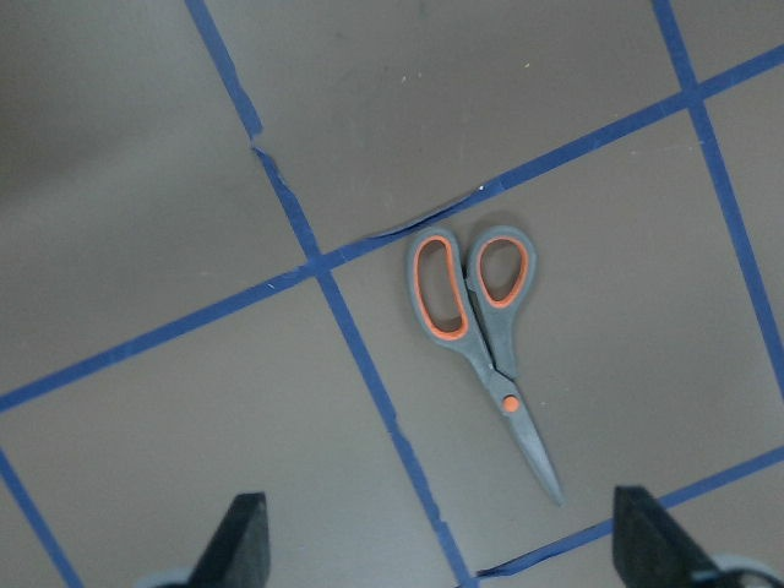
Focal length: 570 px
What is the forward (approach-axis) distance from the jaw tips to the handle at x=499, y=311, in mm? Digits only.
184
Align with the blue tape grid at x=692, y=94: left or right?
right
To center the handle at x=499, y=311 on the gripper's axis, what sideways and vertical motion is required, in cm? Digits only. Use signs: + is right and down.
[+4.9, -2.9]
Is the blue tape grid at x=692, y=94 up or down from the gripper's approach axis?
up
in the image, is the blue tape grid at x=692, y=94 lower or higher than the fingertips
Higher.
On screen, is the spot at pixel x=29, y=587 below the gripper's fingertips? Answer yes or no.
Yes.
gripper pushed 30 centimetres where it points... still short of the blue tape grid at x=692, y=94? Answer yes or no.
No.
